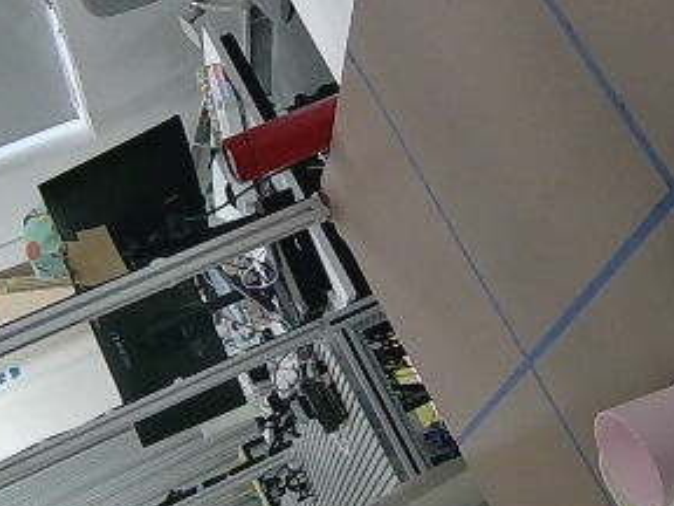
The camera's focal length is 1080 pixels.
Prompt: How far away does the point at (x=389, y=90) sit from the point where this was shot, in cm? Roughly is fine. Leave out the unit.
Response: 113

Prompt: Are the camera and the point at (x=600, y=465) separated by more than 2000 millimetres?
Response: No.

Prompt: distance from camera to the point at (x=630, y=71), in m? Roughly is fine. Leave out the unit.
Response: 0.70

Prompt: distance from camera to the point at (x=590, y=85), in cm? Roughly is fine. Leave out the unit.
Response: 75

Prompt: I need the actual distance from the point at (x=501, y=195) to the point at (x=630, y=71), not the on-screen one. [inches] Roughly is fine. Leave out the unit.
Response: 11

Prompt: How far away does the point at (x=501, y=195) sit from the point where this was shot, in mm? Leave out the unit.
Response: 977

